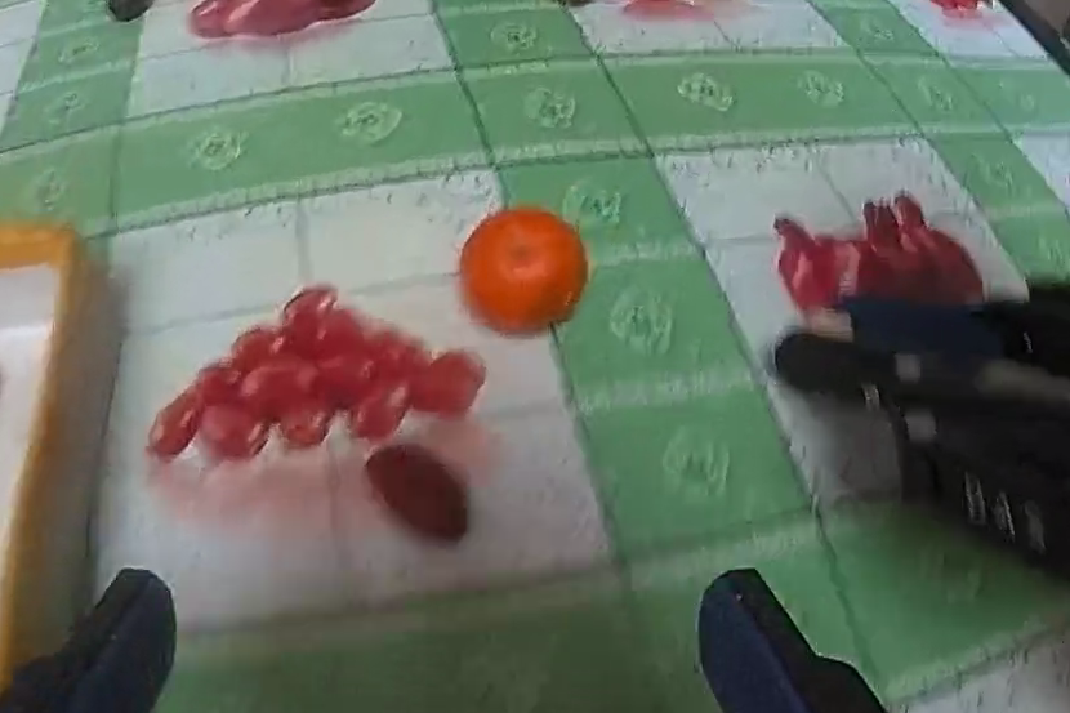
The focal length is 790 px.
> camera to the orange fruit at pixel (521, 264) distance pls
~8.3 inches
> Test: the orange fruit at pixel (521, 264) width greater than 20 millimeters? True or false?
True
